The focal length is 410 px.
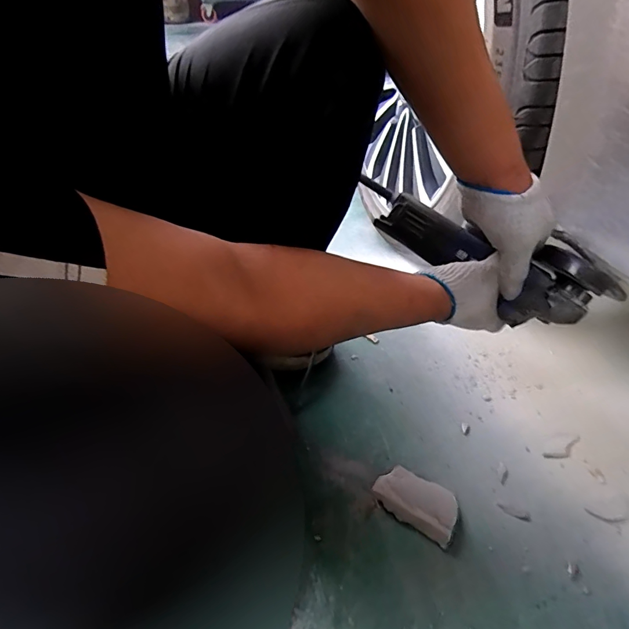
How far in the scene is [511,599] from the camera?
1.427ft

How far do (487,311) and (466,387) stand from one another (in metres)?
0.209

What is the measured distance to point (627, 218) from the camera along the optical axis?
0.394m

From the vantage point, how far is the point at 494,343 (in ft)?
2.322

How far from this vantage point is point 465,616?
0.425 metres

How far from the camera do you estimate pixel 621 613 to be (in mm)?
425

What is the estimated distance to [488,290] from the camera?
45.4cm

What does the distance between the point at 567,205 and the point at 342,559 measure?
1.557ft

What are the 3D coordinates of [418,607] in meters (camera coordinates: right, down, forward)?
(0.110, 0.310, 0.431)

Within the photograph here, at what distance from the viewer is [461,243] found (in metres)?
0.496

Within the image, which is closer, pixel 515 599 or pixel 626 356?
pixel 515 599

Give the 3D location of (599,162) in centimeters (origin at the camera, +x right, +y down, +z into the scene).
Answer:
(28.3, -15.1, 40.4)

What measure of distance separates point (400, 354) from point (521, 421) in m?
0.206

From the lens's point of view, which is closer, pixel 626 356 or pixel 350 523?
pixel 350 523

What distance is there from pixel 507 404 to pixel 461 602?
28.9 cm

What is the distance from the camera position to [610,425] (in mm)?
590

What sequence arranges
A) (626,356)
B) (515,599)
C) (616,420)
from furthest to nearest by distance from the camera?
(626,356) > (616,420) > (515,599)

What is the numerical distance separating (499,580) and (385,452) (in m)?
0.186

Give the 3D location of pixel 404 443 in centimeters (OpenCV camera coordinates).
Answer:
(12.7, 18.1, 57.1)

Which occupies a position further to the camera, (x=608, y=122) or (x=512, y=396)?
(x=512, y=396)

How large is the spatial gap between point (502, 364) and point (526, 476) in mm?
195

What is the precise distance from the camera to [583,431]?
0.585 metres

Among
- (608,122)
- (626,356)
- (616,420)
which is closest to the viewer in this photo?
(608,122)
